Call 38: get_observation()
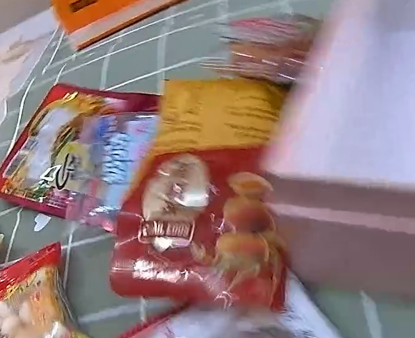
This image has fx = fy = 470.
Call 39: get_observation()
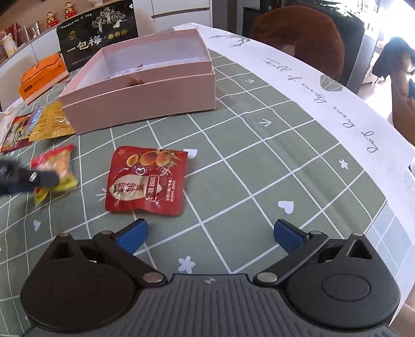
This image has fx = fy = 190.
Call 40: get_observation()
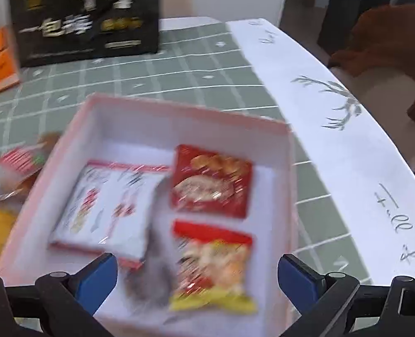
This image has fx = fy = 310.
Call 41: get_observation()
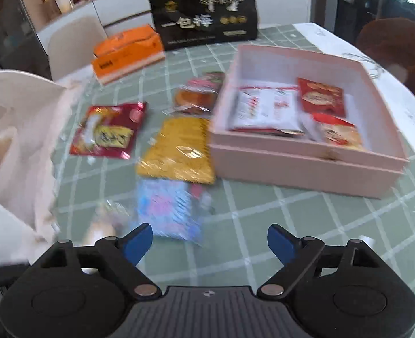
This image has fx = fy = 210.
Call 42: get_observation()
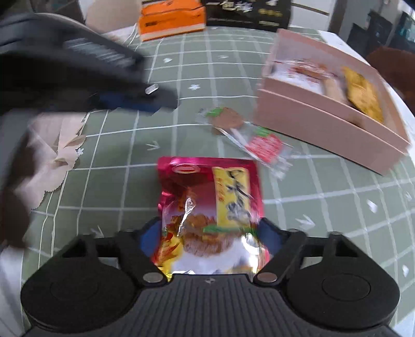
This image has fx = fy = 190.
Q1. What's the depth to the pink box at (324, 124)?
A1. 17.3cm.

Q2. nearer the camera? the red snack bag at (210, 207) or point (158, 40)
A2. The red snack bag at (210, 207).

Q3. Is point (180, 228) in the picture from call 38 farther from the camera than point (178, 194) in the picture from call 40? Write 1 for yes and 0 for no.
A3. 0

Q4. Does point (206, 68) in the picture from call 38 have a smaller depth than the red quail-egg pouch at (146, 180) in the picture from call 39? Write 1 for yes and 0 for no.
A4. 0

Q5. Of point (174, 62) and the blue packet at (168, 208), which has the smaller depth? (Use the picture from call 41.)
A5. The blue packet at (168, 208).

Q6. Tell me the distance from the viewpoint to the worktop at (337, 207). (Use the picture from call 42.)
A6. 16.8cm.

